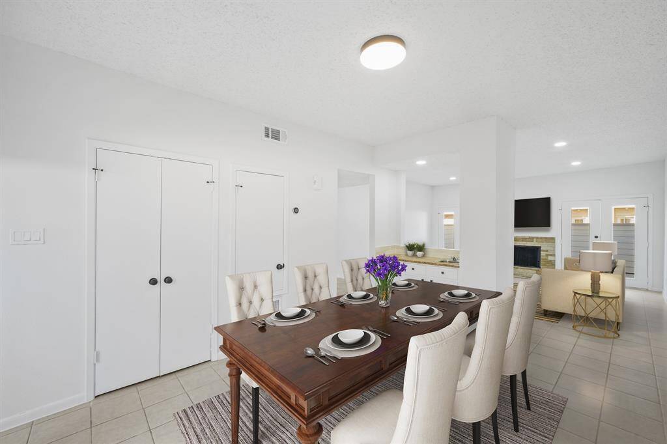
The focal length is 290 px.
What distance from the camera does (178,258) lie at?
2.81m

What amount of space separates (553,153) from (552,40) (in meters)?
3.89

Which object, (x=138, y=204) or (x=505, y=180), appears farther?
(x=505, y=180)

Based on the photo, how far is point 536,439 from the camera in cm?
189

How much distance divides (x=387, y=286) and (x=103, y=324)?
2.37 meters

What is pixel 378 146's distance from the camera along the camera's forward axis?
16.0 feet

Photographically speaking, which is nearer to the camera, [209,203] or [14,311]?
[14,311]

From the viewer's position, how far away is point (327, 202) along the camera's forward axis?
4.14 metres

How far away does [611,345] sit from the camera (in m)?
3.36

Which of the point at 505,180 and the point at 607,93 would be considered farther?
the point at 505,180

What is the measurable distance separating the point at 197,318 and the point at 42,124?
2.04 metres

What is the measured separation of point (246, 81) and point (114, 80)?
1.09m

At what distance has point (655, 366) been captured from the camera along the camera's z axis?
2855 mm

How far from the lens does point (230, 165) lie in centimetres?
314

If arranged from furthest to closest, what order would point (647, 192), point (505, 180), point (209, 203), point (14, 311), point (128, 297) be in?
point (647, 192), point (505, 180), point (209, 203), point (128, 297), point (14, 311)

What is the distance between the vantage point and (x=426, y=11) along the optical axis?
177 centimetres

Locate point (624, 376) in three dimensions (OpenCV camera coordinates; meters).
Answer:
(2.69, 1.43, 2.67)

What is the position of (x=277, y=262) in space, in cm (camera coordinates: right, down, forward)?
(-68, 50, 354)

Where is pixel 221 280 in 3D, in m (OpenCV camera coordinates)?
(-1.20, 0.62, 3.07)

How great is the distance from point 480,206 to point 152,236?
355 centimetres

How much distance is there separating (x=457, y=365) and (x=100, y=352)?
277 cm

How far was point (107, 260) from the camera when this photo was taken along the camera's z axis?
2.42 metres

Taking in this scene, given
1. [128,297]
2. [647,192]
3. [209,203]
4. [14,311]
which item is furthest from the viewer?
[647,192]
